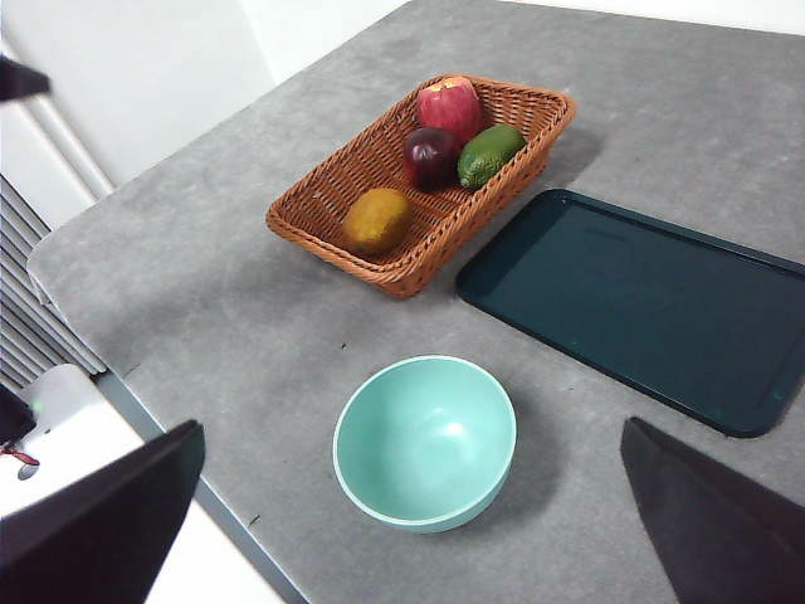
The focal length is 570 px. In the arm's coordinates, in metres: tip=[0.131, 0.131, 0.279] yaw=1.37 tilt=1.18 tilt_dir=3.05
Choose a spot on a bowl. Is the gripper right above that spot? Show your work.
Bowl: pixel (425, 434)
Where the gripper would land: below the image
Gap right in the image ≈ -0.056 m
Gap up in the image ≈ 0.161 m
Image right, in the arm's axes = (cos(yaw), sin(yaw)) = (cos(1.37), sin(1.37)) = (0.199, 0.980)
Image up, in the arm's axes = (-sin(yaw), cos(yaw)) = (-0.980, 0.199)
Move = gap right × image right + gap up × image up = -0.056 × (0.199, 0.980) + 0.161 × (-0.980, 0.199) = (-0.169, -0.023) m
Goal = tip + move = (0.131, 0.131) + (-0.169, -0.023) = (-0.038, 0.108) m
Distance to move = √((-0.169)² + (-0.023)²) = 0.171 m
Lined up (within 0.02 m)? 0.171 ≥ 0.02, so no
